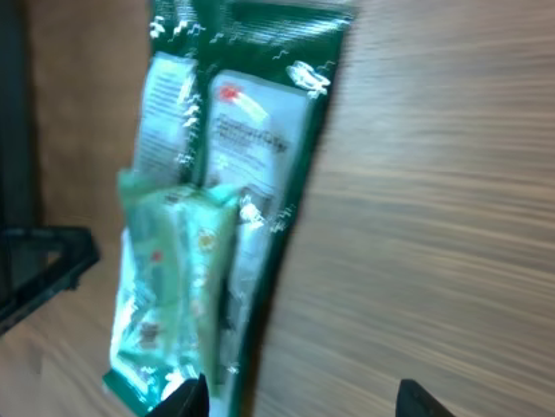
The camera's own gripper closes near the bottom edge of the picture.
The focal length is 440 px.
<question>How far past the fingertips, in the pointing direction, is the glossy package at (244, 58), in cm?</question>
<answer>17.1 centimeters</answer>
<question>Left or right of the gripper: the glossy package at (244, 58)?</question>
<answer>left</answer>
